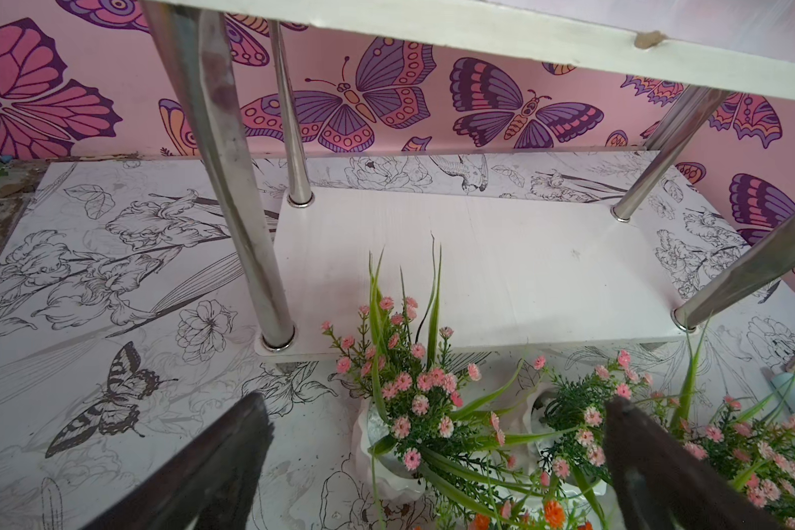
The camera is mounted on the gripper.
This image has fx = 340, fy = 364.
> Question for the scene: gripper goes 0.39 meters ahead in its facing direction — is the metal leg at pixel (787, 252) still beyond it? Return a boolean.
false
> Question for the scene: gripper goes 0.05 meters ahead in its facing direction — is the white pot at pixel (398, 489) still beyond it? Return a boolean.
true
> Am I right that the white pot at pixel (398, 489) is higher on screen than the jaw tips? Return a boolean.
false
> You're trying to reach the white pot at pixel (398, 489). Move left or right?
left
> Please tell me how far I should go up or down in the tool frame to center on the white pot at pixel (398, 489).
0.182 meters down
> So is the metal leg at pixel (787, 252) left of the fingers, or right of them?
right
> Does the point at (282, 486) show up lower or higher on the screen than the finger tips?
lower
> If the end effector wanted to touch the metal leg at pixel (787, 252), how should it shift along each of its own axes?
0.324 meters right, 0.077 meters down, 0.205 meters forward
